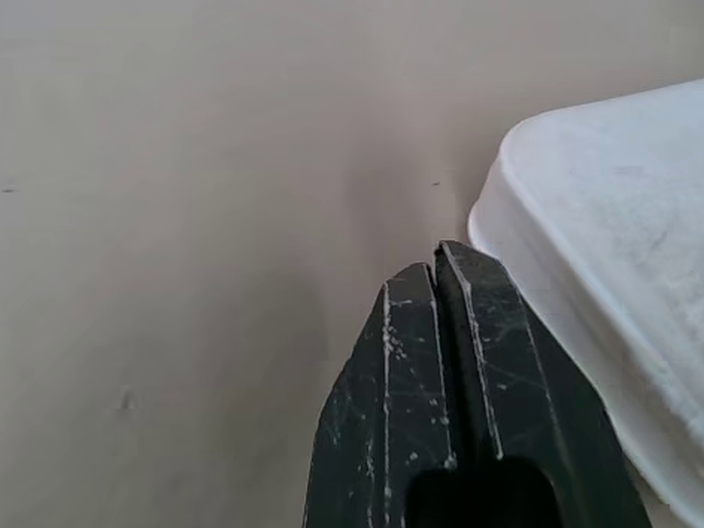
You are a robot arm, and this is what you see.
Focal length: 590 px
What's the distance to point column 233, row 495 from the camera position? 9.3cm
How far away does point column 422, row 333 sit from the point where this was shot? 7.2cm
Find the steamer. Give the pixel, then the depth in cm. Not in view
